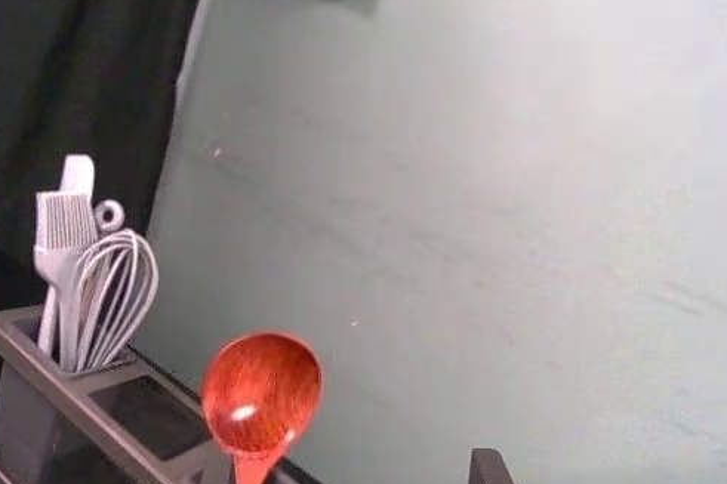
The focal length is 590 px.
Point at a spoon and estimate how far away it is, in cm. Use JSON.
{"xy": [262, 379], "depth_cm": 30.8}
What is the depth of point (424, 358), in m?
0.824
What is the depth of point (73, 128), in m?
0.902
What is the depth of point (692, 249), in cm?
66.0
